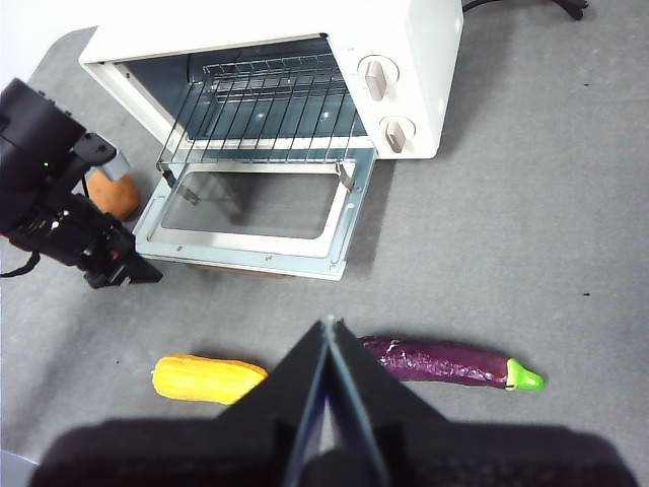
**Question:** which way to nudge the arm for the dark purple oblong eggplant located at column 446, row 361, left or right
**Answer:** Horizontally, the dark purple oblong eggplant located at column 446, row 361 is offset from the gripper to the right.

**Question:** If the hand keeps moving straight where it points, how far until the fingertips are level with the dark purple oblong eggplant located at column 446, row 361 in centimeters?
**Answer:** Along the gripper's pointing direction, the dark purple oblong eggplant located at column 446, row 361 lies ahead of the fingertips by 20.6 cm.

**Question:** Up-down offset from the TCP line to the dark purple oblong eggplant located at column 446, row 361, per the wrist camera in centimeters?
**Answer:** In gripper coordinates, the vertical delta from the gripper's pointing axis to the dark purple oblong eggplant located at column 446, row 361 is 16.0 cm down.

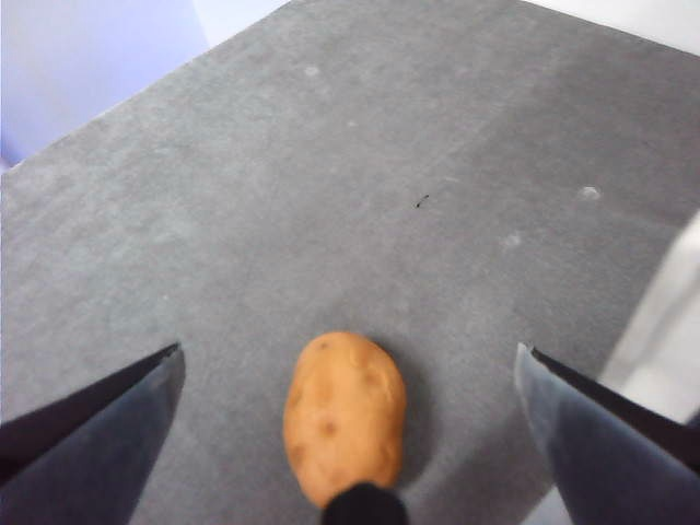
**Question:** If the hand keeps moving straight where it points, how far until the fingertips are level with the potato in centimeters?
**Answer:** Along the gripper's pointing direction, the potato lies ahead of the fingertips by 7.7 cm.

**Question:** Up-down offset from the TCP line to the potato, per the wrist camera in centimeters?
**Answer:** In gripper coordinates, the vertical delta from the gripper's pointing axis to the potato is 8.2 cm down.

